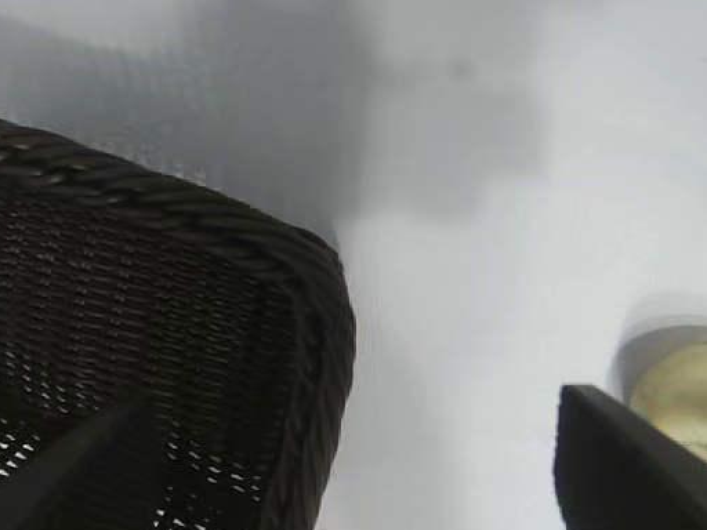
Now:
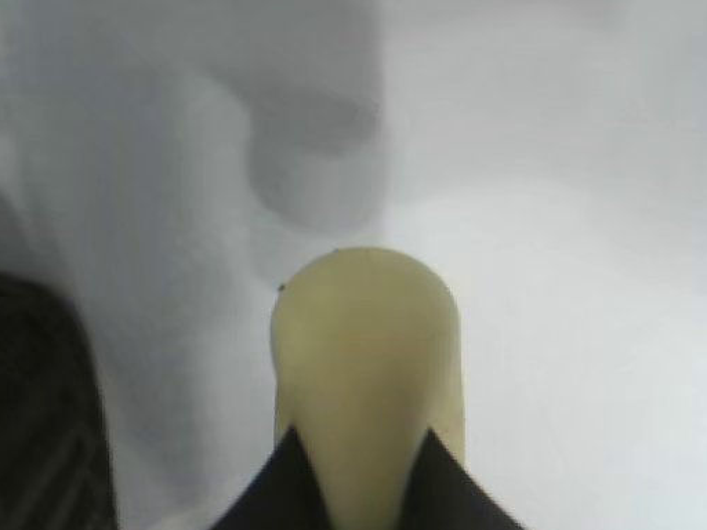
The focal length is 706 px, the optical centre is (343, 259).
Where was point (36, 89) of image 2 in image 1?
[375, 89]
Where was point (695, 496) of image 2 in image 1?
out of view
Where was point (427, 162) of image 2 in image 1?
out of view
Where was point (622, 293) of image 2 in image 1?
out of view
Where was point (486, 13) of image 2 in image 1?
out of view
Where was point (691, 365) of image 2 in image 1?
out of view
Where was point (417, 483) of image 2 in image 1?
on the gripper
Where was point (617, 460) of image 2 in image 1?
out of view
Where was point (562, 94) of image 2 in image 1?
out of view
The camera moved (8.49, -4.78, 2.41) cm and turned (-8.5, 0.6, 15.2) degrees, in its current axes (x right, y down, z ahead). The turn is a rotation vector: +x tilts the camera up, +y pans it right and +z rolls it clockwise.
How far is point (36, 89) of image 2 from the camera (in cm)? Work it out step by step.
Match in image 1: (375, 89)
Lens distortion: small
Without the rotation = (375, 89) rotated by (8.5, -0.6, -15.2) degrees = (307, -27)
Disparity in x = 307 - 36 = 271 px
Pixels from centre = 307 - 343 = -36 px
Depth = (focal length * move right - pixels from centre * move ahead) / disparity = (706 * 8.49 - (-36) * 2.41) / 271 = (5993.94 - (-86.76)) / 271 = 6080.7 / 271 = 22.4 cm
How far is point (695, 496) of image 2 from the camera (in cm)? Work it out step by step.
Match in image 1: out of view, so can't triangulate
Depth ≈ 21.3 cm
